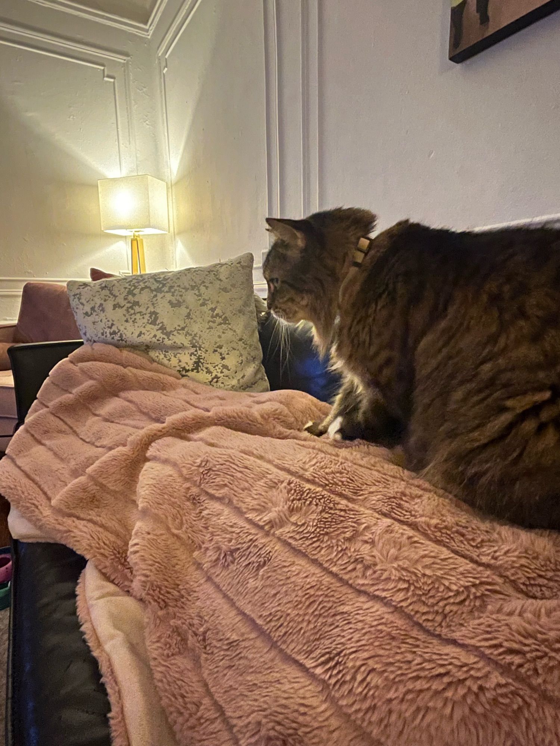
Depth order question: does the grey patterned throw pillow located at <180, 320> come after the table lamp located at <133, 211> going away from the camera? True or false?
false
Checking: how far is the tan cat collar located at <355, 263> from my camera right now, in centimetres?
80.6
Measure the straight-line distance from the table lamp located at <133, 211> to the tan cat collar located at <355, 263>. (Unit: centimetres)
171.4
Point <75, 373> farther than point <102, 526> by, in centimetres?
35.6
